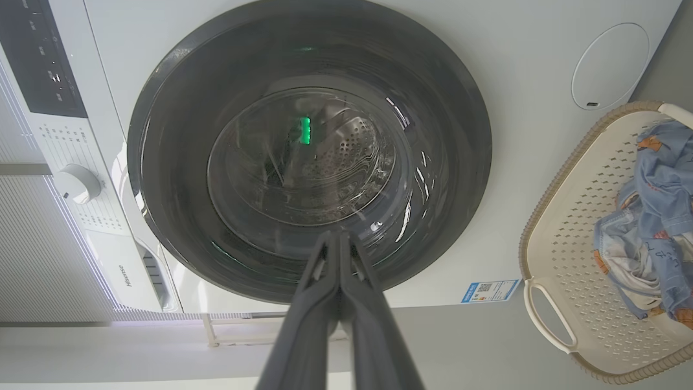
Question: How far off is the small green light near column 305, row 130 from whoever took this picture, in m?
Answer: 0.448 metres

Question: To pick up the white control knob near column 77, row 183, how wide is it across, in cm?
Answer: 5.2 centimetres

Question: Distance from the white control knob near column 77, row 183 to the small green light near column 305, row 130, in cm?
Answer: 31.2 centimetres

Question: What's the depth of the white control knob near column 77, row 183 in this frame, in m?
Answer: 0.418 metres

